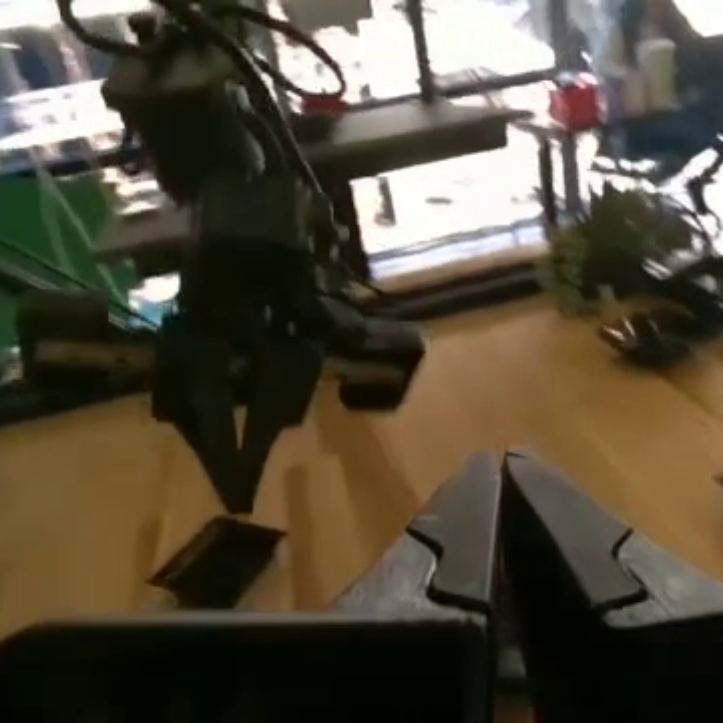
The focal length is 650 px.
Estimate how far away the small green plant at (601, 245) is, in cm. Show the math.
Physical span ≈ 15.3 cm
Opposite edges: (541, 282), (670, 204)
Apparent span = √((670 − 541)² + (282 − 204)²) = 151 px
Distance = focal length × physical span / apparent span = 650 × 15.3 / 151 = 65.9 cm
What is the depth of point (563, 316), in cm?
68.7
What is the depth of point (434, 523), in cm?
7.5
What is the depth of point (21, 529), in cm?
48.1
